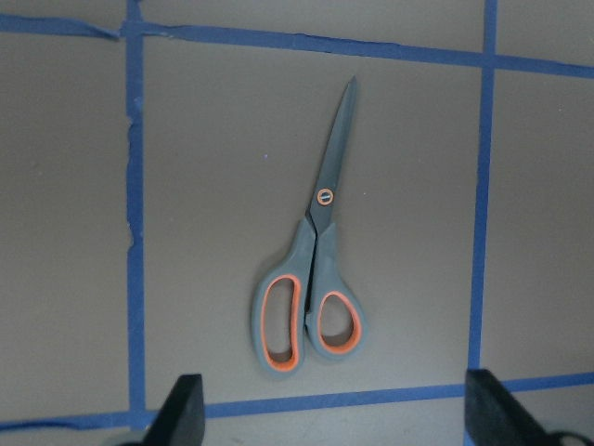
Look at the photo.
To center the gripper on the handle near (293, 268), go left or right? Left
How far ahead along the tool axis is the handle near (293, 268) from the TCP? 5.0 inches
